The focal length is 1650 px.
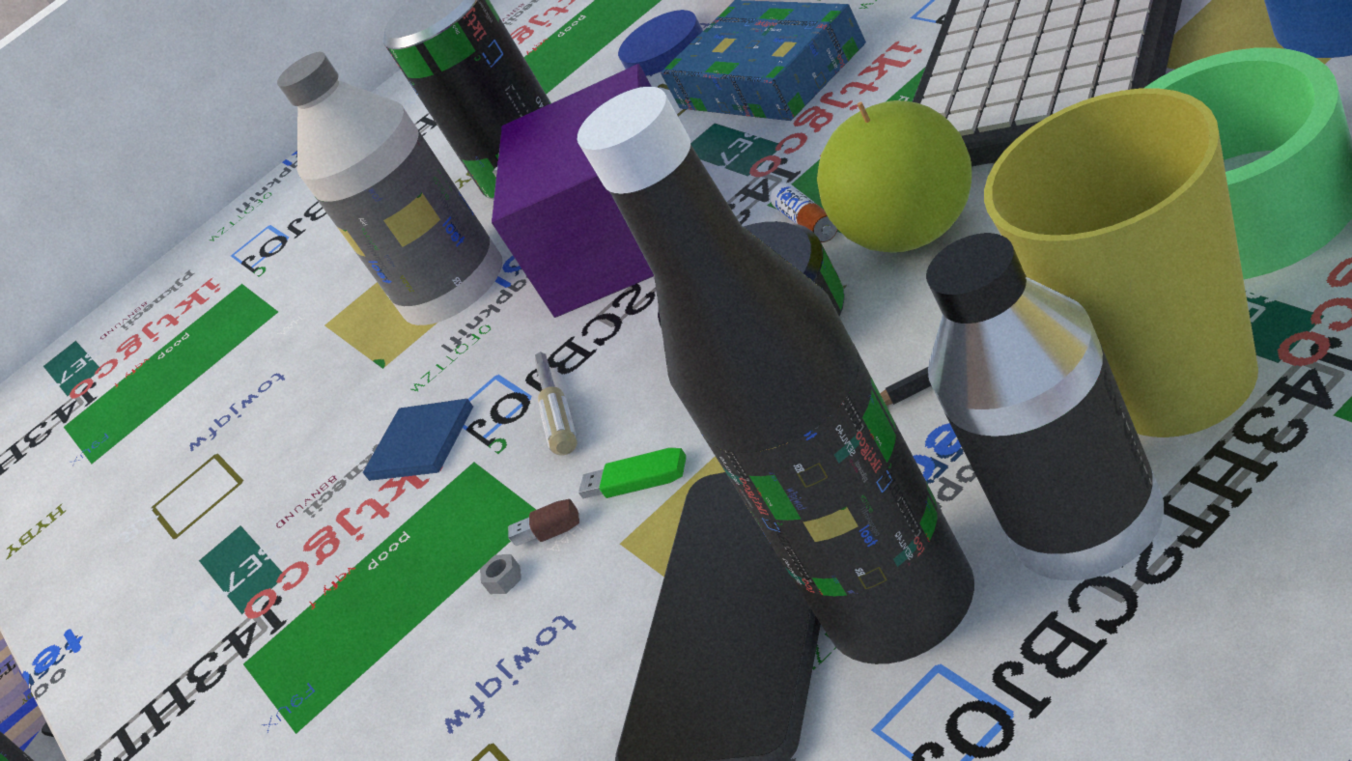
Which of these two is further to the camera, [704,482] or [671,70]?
[671,70]

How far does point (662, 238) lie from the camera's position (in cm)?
50.5

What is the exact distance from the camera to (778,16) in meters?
0.964

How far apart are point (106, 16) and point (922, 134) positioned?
2.112 feet

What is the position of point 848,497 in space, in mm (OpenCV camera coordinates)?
(58, 39, 555)

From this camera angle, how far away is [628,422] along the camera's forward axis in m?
0.788

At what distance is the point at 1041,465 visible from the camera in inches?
21.94

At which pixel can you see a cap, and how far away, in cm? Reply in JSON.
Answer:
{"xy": [660, 41], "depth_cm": 105.4}

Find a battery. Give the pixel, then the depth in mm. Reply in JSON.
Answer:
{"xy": [802, 211], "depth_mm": 827}

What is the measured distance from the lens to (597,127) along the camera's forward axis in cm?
49.8

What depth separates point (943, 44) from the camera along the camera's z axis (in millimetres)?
878

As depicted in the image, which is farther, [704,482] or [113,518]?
[113,518]

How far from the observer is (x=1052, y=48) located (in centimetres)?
82.7

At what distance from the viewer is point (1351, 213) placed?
2.181 ft

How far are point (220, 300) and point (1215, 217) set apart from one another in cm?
72.2

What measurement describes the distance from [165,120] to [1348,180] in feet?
2.683

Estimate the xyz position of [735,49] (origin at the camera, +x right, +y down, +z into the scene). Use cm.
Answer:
(3.4, -19.2, 95.9)

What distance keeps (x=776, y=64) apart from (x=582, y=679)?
1.314 feet
